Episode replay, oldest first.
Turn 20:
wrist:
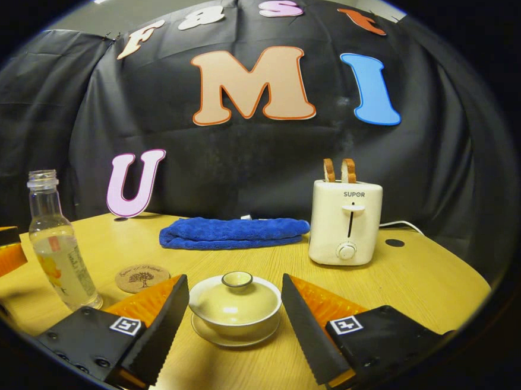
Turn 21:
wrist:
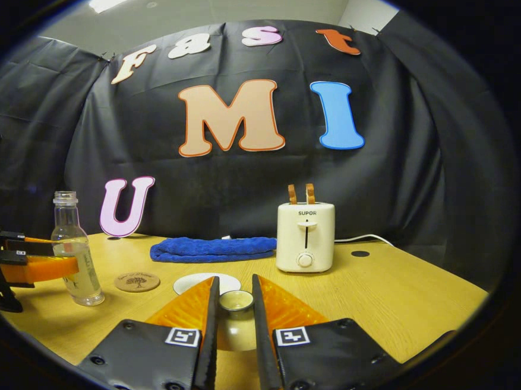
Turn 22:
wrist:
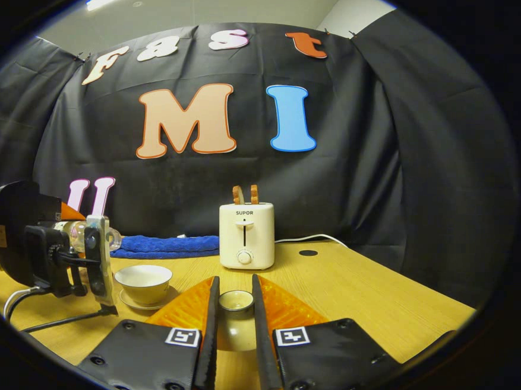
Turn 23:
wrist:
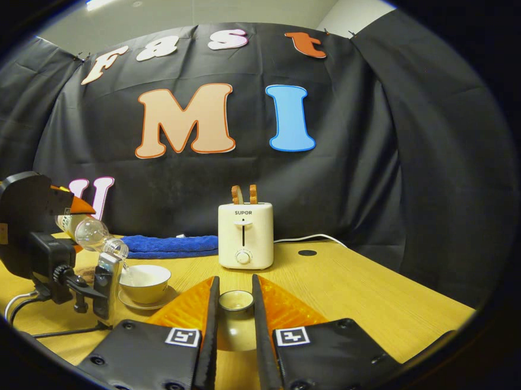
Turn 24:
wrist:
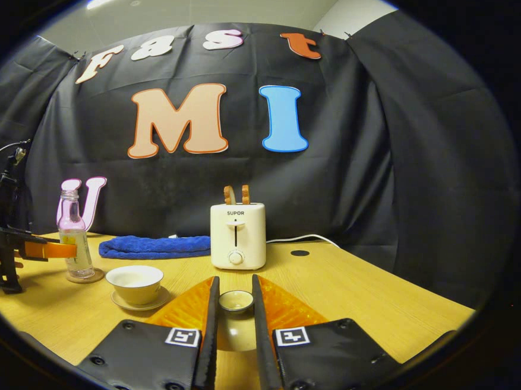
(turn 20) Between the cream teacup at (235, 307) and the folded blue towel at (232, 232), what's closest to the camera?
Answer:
The nearer one is the cream teacup.
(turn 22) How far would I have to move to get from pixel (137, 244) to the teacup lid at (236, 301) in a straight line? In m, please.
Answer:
It's about 0.488 metres.
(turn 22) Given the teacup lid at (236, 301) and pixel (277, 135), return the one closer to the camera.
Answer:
Going with the teacup lid at (236, 301).
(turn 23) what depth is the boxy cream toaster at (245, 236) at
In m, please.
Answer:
About 0.408 metres from the camera.
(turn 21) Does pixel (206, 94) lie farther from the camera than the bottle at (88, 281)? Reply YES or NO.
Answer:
YES
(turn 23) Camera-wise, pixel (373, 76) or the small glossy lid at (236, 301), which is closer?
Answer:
The small glossy lid at (236, 301), it seems.
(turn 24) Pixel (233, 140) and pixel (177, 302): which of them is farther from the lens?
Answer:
pixel (233, 140)
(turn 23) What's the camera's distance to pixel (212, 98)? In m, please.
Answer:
Maybe 0.643 metres.
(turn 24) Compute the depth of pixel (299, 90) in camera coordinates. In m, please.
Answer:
Roughly 0.672 metres.
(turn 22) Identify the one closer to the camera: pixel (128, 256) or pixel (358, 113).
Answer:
Closer: pixel (128, 256)
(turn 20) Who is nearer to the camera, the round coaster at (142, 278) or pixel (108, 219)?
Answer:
The round coaster at (142, 278), I think.
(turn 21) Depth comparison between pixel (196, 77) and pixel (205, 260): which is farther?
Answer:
Pixel (196, 77) is the more distant one.
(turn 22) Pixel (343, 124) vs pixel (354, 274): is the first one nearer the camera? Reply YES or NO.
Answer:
NO
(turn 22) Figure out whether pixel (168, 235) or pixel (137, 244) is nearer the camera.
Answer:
I'd say pixel (137, 244).
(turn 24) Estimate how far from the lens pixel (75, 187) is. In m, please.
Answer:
0.567 metres or so.
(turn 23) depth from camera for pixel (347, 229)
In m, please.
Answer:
The depth is 0.645 metres.
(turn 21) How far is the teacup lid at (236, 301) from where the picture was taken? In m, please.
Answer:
The teacup lid at (236, 301) sits about 0.114 metres away.
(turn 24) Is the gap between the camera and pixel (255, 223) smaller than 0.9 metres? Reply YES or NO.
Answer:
YES
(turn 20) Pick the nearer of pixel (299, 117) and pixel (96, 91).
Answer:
Looks like pixel (299, 117).
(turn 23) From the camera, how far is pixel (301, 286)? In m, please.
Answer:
Approximately 0.314 metres.
